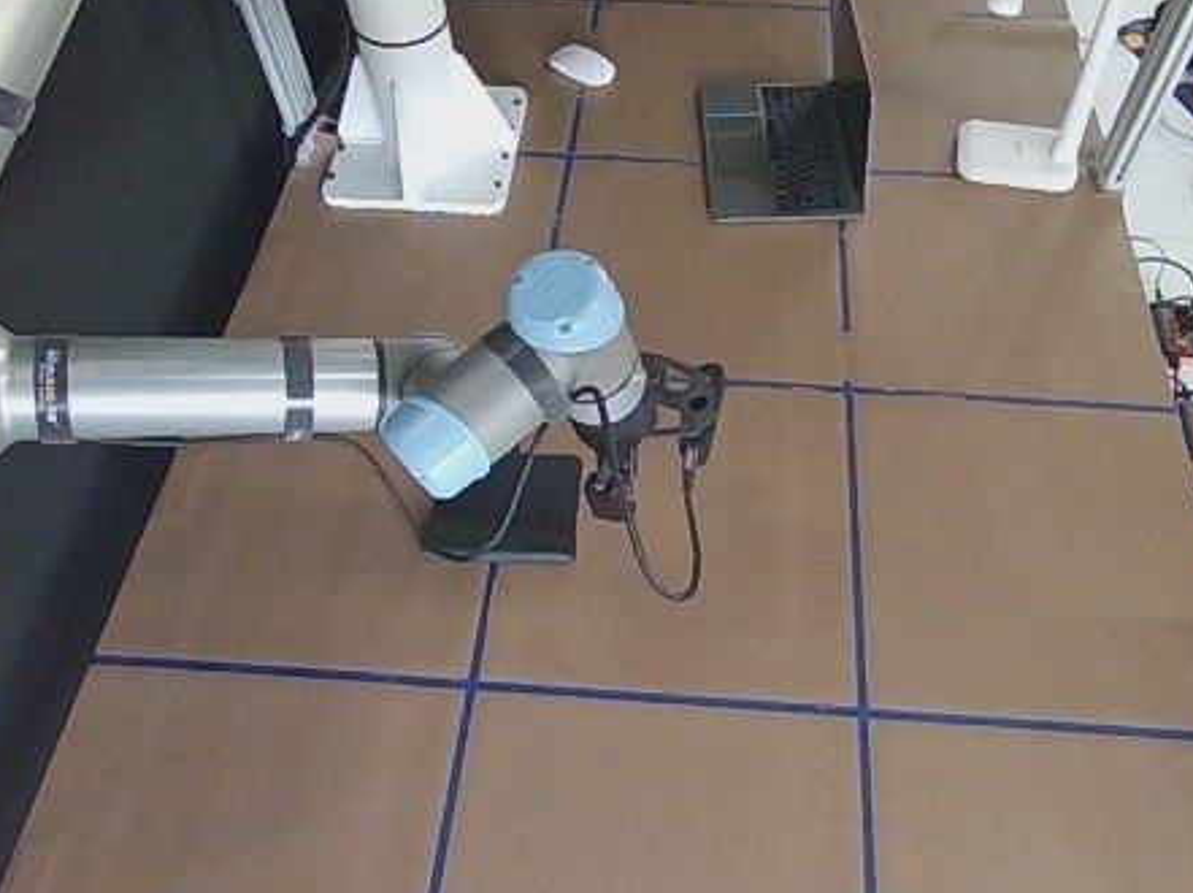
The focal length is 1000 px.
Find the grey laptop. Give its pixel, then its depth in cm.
(802, 147), 149.5 cm
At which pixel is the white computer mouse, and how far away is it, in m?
(588, 66), 1.571 m
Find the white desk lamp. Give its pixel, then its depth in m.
(988, 155), 1.454 m
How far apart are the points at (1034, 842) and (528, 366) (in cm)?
66.6
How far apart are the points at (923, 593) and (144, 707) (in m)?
0.818
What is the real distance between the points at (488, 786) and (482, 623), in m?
0.168
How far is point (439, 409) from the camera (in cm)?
68.6
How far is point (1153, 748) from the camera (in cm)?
98.9
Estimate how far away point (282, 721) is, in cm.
100.4
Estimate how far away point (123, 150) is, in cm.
116.9
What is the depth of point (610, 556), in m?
1.109
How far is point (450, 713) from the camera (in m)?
1.008
